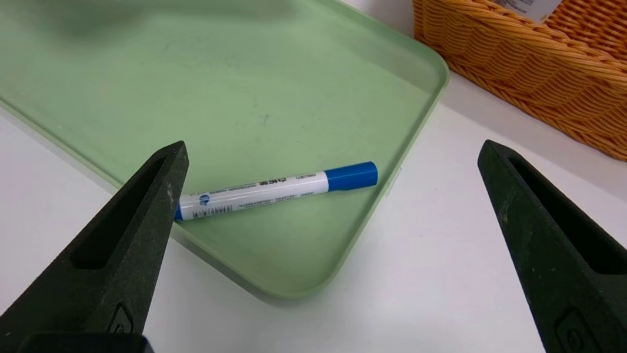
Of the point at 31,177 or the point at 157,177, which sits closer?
the point at 157,177

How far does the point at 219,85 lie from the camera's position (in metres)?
0.312

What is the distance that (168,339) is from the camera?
0.217 metres

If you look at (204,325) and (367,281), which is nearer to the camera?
(204,325)

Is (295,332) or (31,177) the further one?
(31,177)

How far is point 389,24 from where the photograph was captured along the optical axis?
0.385 metres

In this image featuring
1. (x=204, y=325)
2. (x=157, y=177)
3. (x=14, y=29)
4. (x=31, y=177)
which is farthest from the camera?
(x=14, y=29)

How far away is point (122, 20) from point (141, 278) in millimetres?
326

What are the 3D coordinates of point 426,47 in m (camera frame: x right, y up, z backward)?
(0.104, 0.120, -0.355)

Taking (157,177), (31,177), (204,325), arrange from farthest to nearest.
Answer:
(31,177) > (204,325) > (157,177)

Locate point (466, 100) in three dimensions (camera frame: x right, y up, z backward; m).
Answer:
(0.138, 0.069, -0.349)

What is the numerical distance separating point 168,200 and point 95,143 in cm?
20.9

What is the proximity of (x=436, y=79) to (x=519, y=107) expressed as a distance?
7.9cm

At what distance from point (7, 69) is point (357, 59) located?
0.949 ft

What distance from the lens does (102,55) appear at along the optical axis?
309mm

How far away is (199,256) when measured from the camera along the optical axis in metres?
0.243

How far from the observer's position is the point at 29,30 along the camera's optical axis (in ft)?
1.013

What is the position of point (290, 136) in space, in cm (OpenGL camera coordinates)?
(-1.8, 3.2, -29.8)

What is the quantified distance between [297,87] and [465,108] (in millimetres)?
152

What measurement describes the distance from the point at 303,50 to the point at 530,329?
277 millimetres

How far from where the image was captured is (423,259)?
26.7 cm

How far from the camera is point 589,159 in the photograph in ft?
1.101

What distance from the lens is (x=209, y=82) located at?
1.024ft
